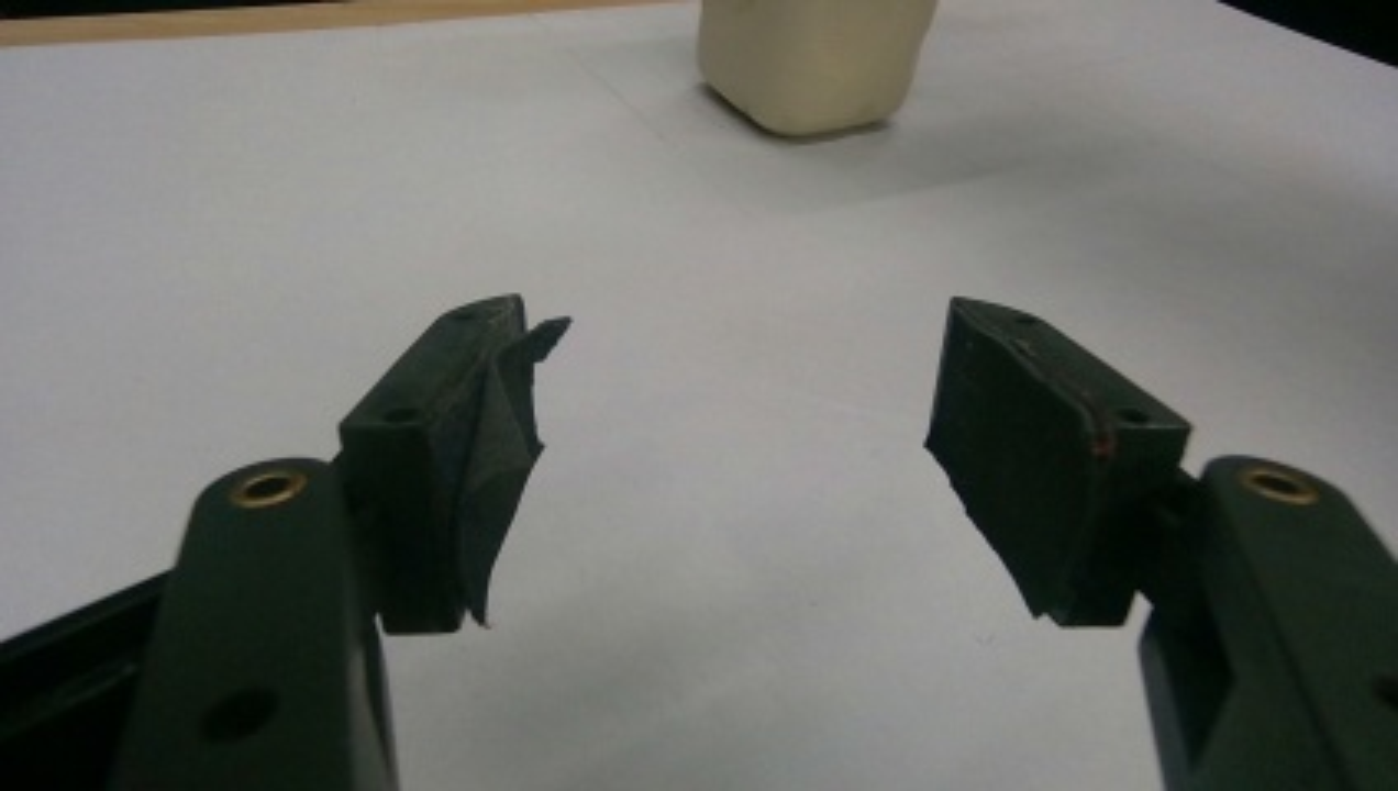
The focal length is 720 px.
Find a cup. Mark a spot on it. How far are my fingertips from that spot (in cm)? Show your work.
Where the fingertips would meet: at (730, 365), depth ≈ 10.8 cm
Cup: at (816, 67), depth ≈ 28.8 cm
Ahead = object depth - fingertip depth = 28.8 - 10.8 = 18.0 cm
Right of the fingertips ≈ 4.2 cm
Down from the fingertips ≈ -12.8 cm
Total distance = sqrt(ahead^2 + right^2 + down^2) = sqrt(18.0^2 + 4.2^2 + (-12.8)^2) = 22.5 cm
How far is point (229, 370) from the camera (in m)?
0.190
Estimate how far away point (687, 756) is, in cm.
13.4
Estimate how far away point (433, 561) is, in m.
0.079
